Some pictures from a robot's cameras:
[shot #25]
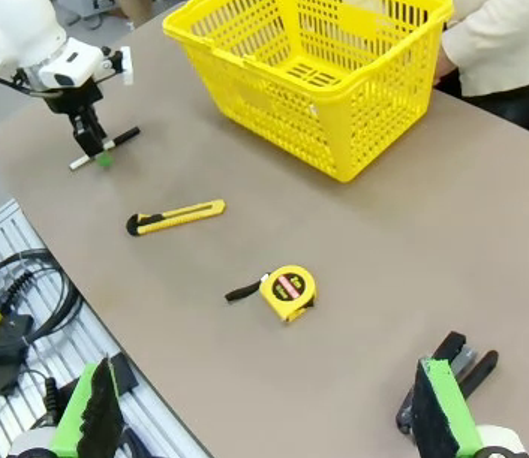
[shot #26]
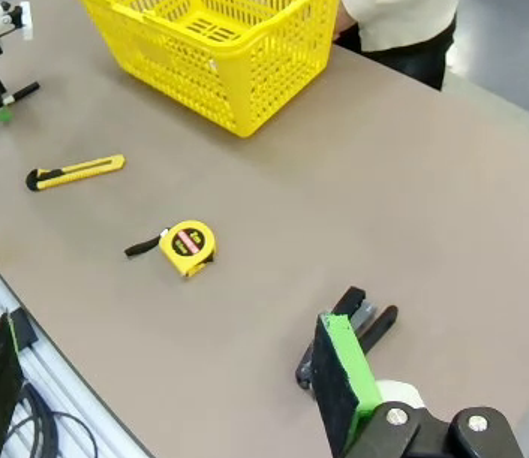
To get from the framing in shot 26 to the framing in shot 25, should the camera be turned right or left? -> Left.
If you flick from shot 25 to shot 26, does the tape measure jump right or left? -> Left.
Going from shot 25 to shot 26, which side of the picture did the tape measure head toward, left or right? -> Left.
